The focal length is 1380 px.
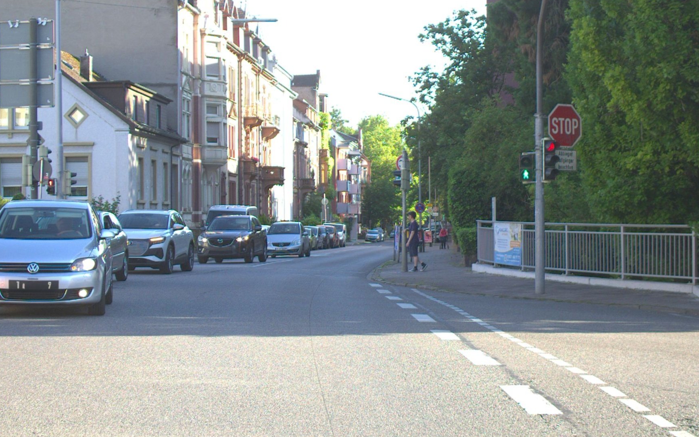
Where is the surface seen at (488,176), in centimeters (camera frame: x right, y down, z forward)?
(440, -130, 4384)

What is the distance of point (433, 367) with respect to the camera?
12620mm

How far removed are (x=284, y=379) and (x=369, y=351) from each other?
2504 millimetres

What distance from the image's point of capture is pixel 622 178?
28839 millimetres

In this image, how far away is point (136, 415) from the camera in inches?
381

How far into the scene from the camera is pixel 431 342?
50.1 feet

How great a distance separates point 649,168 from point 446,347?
15.4 m

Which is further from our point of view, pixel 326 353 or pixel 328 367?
pixel 326 353

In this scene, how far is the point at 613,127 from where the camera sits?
28713mm

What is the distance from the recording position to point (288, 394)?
35.2 feet

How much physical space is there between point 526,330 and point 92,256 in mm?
5664

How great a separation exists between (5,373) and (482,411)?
438 centimetres

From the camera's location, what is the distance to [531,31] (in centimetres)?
5028

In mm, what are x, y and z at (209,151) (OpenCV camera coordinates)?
(-7959, -3824, 78835)

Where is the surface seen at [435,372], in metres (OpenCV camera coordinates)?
(0.76, 1.35, 12.24)

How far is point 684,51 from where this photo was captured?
2425 centimetres

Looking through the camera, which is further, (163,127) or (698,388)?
(163,127)

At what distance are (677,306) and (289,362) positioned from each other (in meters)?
12.9

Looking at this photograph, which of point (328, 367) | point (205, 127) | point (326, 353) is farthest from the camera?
point (205, 127)

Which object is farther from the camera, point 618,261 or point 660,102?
point 618,261

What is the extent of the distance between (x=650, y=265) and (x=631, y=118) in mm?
3545

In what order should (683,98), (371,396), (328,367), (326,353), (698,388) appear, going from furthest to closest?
(683,98), (326,353), (328,367), (698,388), (371,396)

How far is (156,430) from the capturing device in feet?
29.6
